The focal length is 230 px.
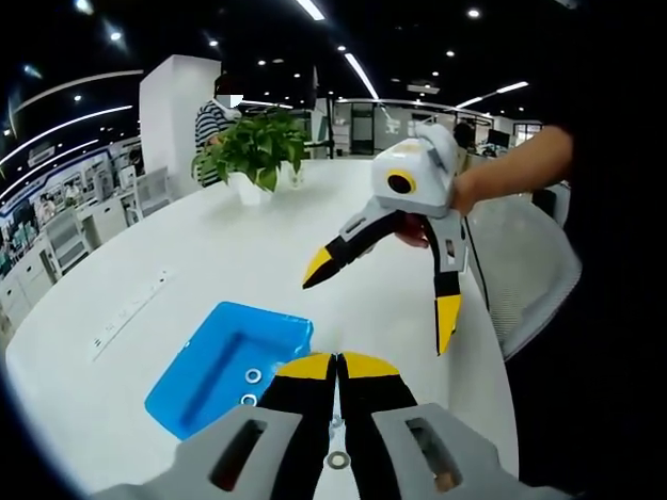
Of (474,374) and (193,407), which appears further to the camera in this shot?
(474,374)

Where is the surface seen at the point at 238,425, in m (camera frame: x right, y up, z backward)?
(-0.027, -0.049, -0.045)

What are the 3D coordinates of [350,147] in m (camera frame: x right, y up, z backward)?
(0.465, 2.820, -5.753)

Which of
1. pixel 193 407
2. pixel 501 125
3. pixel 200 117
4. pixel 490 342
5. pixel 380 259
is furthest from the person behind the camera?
pixel 501 125

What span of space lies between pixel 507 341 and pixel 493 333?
0.03 metres

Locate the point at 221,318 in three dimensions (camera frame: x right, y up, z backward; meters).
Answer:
(-0.134, -0.081, -0.238)

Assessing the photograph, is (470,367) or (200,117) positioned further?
(200,117)

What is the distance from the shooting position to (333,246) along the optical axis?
0.25 metres

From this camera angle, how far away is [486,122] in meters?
4.22

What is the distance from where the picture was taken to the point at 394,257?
42.6 centimetres

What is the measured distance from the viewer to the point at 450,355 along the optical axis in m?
0.23

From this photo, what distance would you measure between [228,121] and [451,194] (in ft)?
5.24

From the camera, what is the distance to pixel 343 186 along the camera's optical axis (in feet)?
3.08

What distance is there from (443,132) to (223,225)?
59.7cm

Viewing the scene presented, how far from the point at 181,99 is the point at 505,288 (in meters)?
3.62

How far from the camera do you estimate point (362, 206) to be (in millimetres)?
691

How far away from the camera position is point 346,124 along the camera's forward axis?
215.98 inches

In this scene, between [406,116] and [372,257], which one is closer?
[372,257]

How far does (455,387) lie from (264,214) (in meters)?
0.63

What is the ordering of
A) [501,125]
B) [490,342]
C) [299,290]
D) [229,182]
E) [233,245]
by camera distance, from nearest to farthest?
[490,342] < [299,290] < [233,245] < [229,182] < [501,125]

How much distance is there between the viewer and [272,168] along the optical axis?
0.64m

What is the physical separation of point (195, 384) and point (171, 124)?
10.667 feet

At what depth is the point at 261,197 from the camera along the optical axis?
0.72 m
